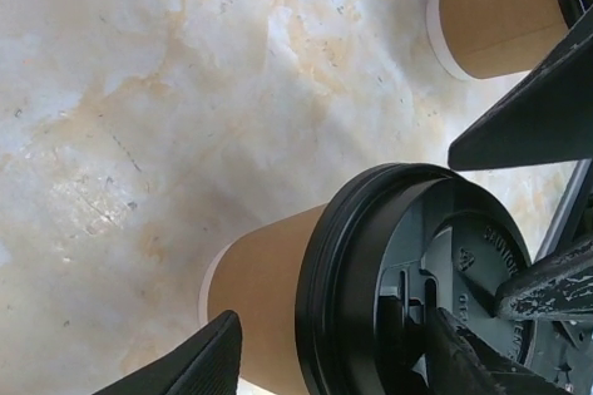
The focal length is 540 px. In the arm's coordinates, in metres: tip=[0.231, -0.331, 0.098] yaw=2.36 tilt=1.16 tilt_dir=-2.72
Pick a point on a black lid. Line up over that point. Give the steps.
Black lid: pixel (418, 246)
Spot straight below the gripper: (332, 322)
Error right in the image ~ 0.014 m
Error up in the image ~ 0.020 m
Image right, in the arm's axes = (cos(yaw), sin(yaw)) = (cos(2.36), sin(2.36)) = (-0.710, 0.704)
Image up, in the arm's axes = (-sin(yaw), cos(yaw)) = (-0.704, -0.710)
Move = error right * image right + error up * image up = 0.014 * (-0.710, 0.704) + 0.020 * (-0.704, -0.710) = (-0.024, -0.004) m
Goal = tip + move = (0.231, -0.331) + (-0.024, -0.004) = (0.207, -0.335) m
Length of the move = sqrt((-0.024)**2 + (-0.004)**2) = 0.024 m
Lined up before the move (within 0.02 m)? 0.024 >= 0.02, so no
